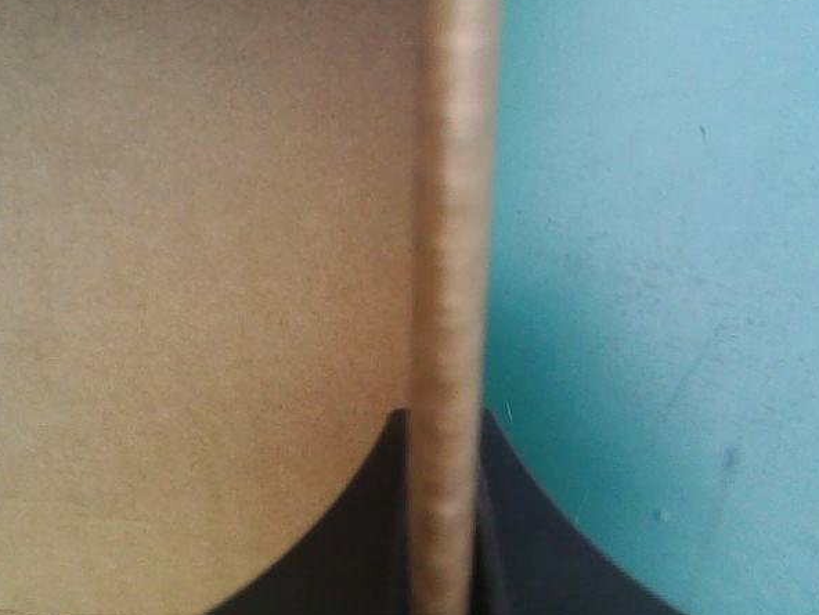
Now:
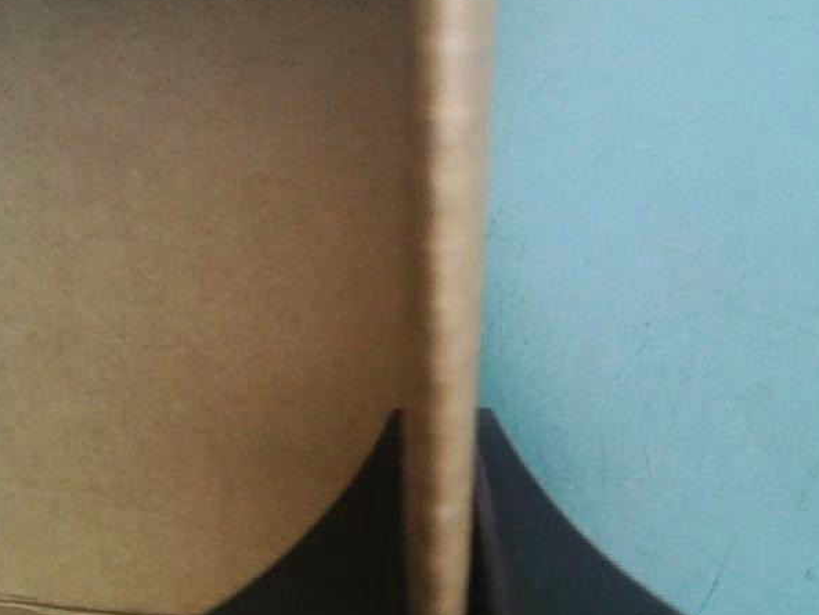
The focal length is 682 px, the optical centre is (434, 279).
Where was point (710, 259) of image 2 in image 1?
[552, 233]
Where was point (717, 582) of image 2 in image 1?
hidden
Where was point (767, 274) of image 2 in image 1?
[603, 242]
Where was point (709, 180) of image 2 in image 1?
[550, 163]
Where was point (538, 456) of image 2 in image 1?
hidden
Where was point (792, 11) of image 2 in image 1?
[622, 0]
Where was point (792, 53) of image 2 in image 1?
[623, 38]
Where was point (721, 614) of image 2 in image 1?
hidden
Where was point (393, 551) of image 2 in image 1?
on the gripper
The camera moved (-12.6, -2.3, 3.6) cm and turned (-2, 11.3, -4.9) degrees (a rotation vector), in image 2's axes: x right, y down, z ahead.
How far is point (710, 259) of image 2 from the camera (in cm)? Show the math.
In image 1: (552, 233)
Lens distortion: small
Without the rotation = (552, 233) rotated by (2, -11.3, 4.9) degrees = (421, 214)
Parallax in x = 421 - 710 = -289 px
Pixels from centre = 421 - 434 = -13 px
Depth = (focal length * move right - pixels from centre * move ahead) / parallax = (682 * (-12.6) - (-13) * 3.6) / (-289) = (-8593.2 - (-46.8)) / (-289) = -8546.4 / (-289) = 29.6 cm
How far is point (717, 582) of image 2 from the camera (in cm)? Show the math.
In image 1: hidden, so can't triangulate
Depth by eye ≈ 27.6 cm
